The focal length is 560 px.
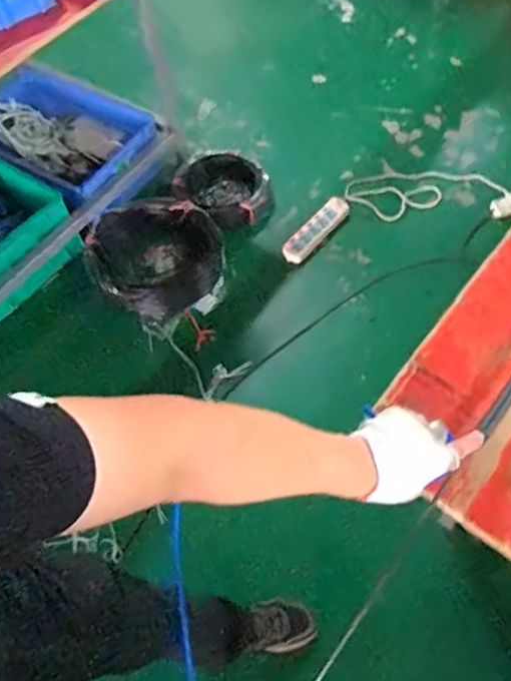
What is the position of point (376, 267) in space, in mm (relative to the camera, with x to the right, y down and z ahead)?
(391, -232, 1779)

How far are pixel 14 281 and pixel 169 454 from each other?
152.1 cm

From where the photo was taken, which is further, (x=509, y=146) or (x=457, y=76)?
(x=457, y=76)

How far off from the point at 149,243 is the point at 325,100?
1069mm

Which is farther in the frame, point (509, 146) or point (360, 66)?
point (360, 66)

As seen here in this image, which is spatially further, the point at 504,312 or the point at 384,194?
the point at 384,194

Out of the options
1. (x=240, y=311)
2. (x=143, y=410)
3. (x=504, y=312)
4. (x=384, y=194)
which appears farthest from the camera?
(x=384, y=194)

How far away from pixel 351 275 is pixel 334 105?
3.173 feet

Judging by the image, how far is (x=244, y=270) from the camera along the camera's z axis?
181.6cm

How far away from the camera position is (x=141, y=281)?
1.806 metres

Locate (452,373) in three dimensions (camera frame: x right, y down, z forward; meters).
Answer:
(0.277, 0.046, 0.762)

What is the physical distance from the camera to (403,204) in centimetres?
190.0

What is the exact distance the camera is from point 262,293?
5.816ft

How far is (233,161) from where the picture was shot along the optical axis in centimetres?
199.5

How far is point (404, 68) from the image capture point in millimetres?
2282

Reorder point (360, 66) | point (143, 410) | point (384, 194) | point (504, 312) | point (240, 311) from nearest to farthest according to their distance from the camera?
point (143, 410), point (504, 312), point (240, 311), point (384, 194), point (360, 66)

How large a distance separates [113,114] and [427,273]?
1.261 m

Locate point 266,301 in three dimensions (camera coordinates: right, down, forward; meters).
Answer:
(0.036, -0.119, 1.754)

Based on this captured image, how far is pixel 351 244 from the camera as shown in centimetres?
182.4

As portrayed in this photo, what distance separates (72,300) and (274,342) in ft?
2.093

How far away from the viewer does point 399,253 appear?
1785 mm

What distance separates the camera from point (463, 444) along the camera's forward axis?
2.096 ft

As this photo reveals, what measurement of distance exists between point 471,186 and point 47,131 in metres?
1.515
